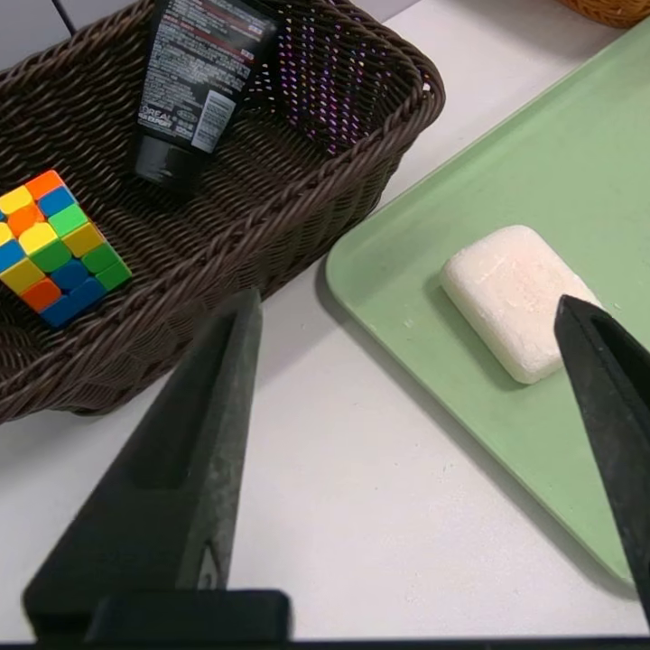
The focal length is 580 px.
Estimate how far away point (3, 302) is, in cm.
36.3
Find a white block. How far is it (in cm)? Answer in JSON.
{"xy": [508, 278], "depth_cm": 32.1}
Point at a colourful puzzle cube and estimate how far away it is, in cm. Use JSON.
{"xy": [47, 251], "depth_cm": 31.3}
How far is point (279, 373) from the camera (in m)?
0.340
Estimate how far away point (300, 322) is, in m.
0.355
